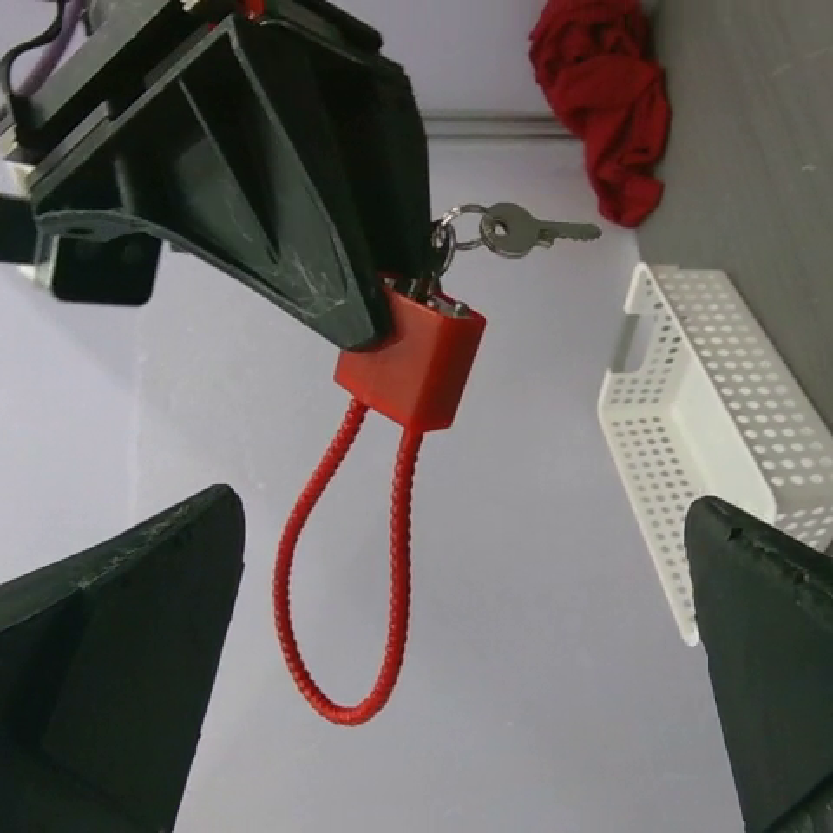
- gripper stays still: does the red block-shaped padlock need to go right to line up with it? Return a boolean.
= True
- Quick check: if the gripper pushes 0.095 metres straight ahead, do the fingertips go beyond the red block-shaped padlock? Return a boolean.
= True
